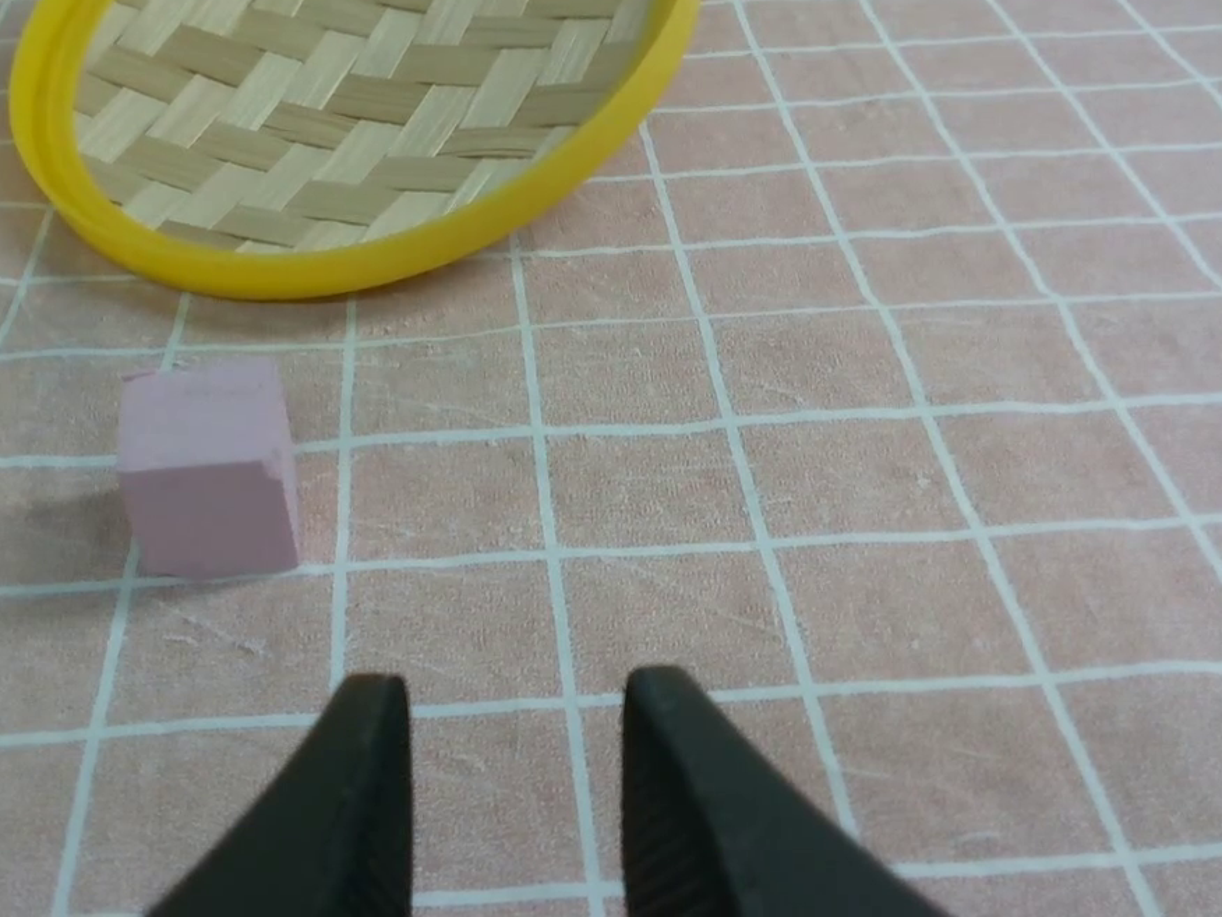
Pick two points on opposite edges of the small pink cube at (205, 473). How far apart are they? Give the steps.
Real size ≈ 4.8 cm
Opposite edges: (196, 366), (215, 578)
Apparent size = √((215 - 196)² + (578 - 366)²) = 213 px
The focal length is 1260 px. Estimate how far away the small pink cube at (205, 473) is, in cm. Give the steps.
Depth = focal length · real size / apparent size = 1260 · 4.8 / 213 = 28.4 cm
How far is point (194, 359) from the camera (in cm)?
34.3
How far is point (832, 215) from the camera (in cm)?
38.0
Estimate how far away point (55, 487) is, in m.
0.310
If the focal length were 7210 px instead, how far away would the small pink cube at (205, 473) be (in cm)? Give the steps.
Depth = focal length · real size / apparent size = 7210 · 4.8 / 213 = 162.5 cm
